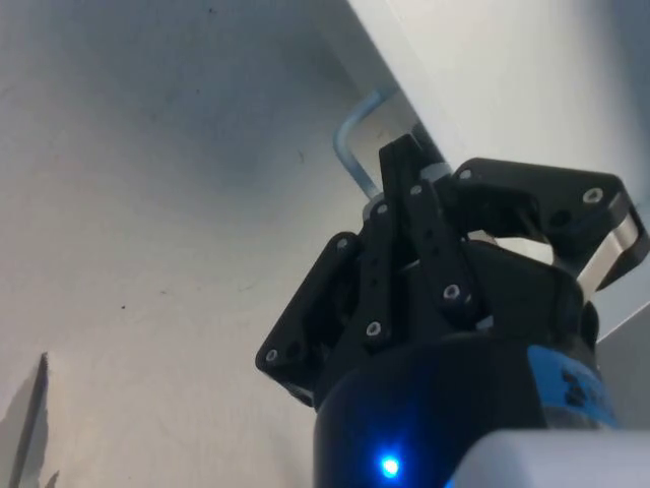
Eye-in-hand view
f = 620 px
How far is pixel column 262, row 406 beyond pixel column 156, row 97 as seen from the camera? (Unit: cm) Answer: 16.0
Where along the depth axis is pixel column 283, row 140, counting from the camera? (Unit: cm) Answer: 53.3
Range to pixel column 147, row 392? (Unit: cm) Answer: 57.0
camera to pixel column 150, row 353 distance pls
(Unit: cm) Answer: 55.6
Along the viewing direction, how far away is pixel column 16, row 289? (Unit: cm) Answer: 48.5
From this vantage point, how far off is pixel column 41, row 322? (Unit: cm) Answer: 50.3
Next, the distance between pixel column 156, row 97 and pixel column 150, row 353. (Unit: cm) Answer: 22.6
